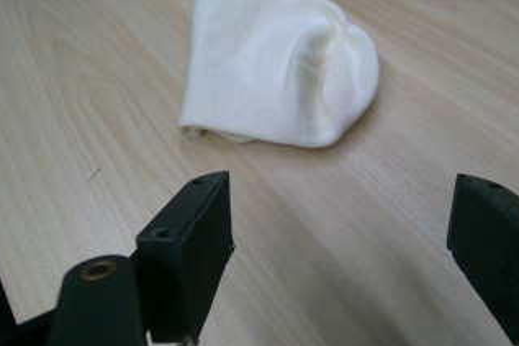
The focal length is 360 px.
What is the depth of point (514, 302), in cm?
7.2
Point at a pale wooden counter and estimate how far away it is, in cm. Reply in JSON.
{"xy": [82, 95], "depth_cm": 18.2}
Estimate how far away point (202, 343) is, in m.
0.12
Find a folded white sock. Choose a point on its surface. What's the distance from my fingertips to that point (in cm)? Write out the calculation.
Where the fingertips would meet: at (333, 189), depth ≈ 11.2 cm
Folded white sock: at (275, 63), depth ≈ 15.6 cm
Ahead = object depth - fingertip depth = 15.6 - 11.2 = 4.4 cm
Right of the fingertips ≈ -2.2 cm
Down from the fingertips ≈ -5.3 cm
Total distance = √(ahead² + right² + down²) = √(4.4² + (-2.2)² + (-5.3)²) = 7.2 cm
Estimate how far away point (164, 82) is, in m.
0.18
